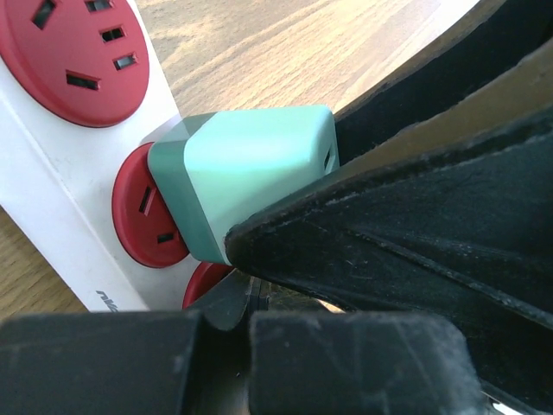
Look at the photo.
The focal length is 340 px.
Q1. Please report the distance between the lens and the spot at pixel (354, 303). (Unit: inches)
A1. 3.1

Q2. What distance is there between the spot at pixel (1, 124) and the spot at pixel (392, 111)? (Unit: inches)
A2. 3.4

Q3. At what distance from the camera does the spot at pixel (161, 184) appear? (Unit: inches)
A3. 3.5

Q4. distance from camera to the spot at pixel (73, 275)? (Unit: inches)
A4. 3.6

Q5. Quick one: the spot at pixel (181, 130) nearer the lens than the spot at pixel (1, 124)? Return a boolean.
A5. False

Q6. What distance is there between the spot at pixel (516, 29) and the spot at pixel (181, 130)? (Unit: inches)
A6. 3.1

